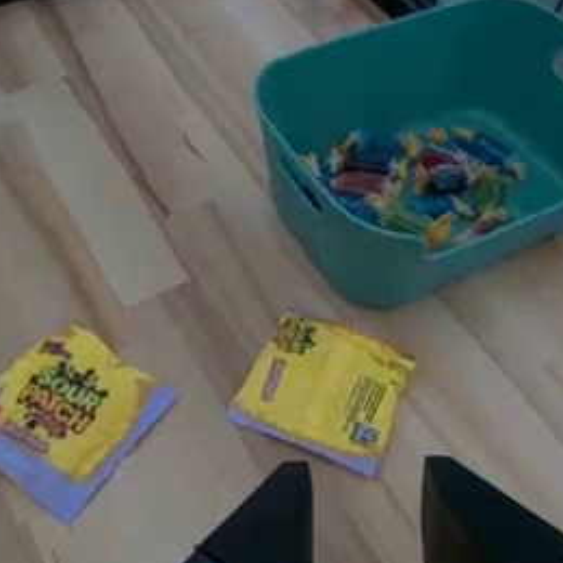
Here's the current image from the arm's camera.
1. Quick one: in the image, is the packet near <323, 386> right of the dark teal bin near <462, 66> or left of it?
left
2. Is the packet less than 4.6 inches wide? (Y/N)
Y
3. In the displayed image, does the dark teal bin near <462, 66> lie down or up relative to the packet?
up
